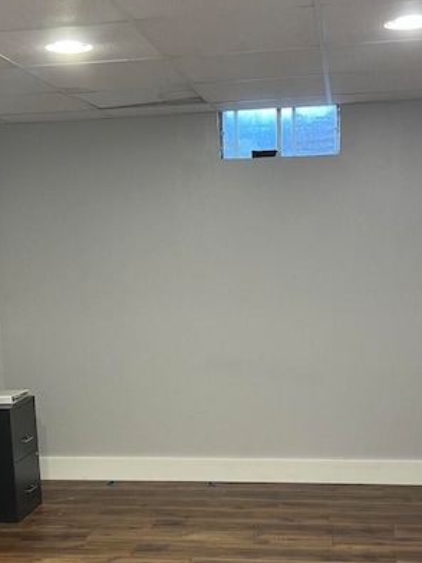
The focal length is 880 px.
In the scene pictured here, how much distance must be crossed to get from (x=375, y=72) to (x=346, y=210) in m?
1.24

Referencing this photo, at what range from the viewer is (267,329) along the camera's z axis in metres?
5.81

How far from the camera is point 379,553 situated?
437 cm

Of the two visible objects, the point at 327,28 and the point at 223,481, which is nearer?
the point at 327,28

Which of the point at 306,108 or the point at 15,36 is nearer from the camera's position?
the point at 15,36

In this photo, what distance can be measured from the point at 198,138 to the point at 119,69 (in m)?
1.56

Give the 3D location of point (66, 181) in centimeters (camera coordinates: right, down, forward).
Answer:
(-96, -65, 595)

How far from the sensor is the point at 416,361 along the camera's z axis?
5.66 meters

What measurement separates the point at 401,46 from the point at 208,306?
2.34m

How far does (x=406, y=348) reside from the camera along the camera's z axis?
5.67 meters

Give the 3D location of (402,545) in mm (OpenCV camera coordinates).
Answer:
(1002, 1373, 4479)

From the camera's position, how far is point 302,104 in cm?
557

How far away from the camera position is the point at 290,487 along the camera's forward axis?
18.5ft

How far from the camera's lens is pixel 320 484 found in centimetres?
569

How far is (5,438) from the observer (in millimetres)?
5013

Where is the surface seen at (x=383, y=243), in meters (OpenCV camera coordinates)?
(1.10, -0.23, 5.68)

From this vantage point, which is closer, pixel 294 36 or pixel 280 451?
pixel 294 36

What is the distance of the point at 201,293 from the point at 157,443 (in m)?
1.07

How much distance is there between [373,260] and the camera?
5694mm

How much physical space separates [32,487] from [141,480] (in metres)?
0.91

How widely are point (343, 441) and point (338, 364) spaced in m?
0.52
